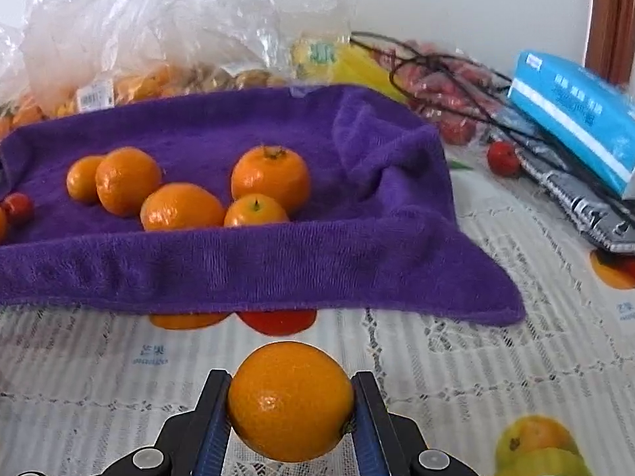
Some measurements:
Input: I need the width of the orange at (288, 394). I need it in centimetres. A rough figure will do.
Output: approx. 3 cm
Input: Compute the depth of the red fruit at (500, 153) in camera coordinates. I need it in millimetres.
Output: approx. 266 mm
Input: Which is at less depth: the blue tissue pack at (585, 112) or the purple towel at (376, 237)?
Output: the purple towel
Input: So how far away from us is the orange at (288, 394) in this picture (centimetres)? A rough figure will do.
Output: approx. 10 cm
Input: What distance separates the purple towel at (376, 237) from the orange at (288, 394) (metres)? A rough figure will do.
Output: approx. 0.09 m
